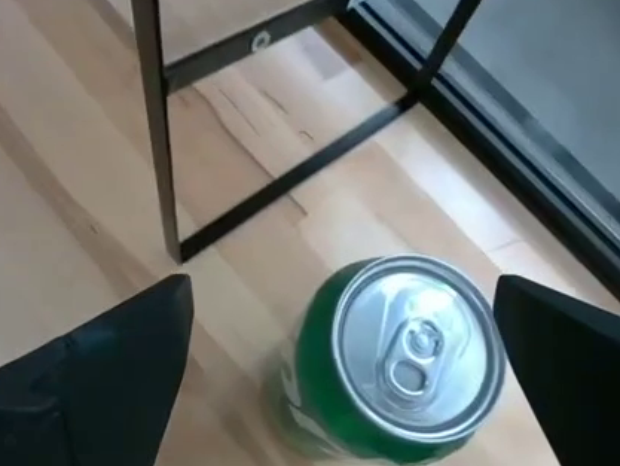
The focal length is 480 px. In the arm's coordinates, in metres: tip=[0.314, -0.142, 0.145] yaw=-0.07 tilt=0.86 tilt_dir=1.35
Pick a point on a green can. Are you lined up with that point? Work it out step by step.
Green can: pixel (384, 384)
Going straight down, the gripper lands at: (329, 332)
Error right in the image ≈ 0.015 m
Error up in the image ≈ -0.013 m
Image right, in the arm's axes = (cos(yaw), sin(yaw)) = (cos(-0.07), sin(-0.07)) = (0.998, -0.070)
Image up, in the arm's axes = (-sin(yaw), cos(yaw)) = (0.070, 0.998)
Move = error right · image right + error up · image up = 0.015 · (0.998, -0.070) + (-0.013) · (0.070, 0.998) = (0.014, -0.014) m
Goal = tip + move = (0.314, -0.142) + (0.014, -0.014) = (0.328, -0.156) m
Distance to move = √(0.014² + (-0.014)²) = 0.01980 m
Lined up (within 0.02 m)? 0.01980 < 0.02, so yes
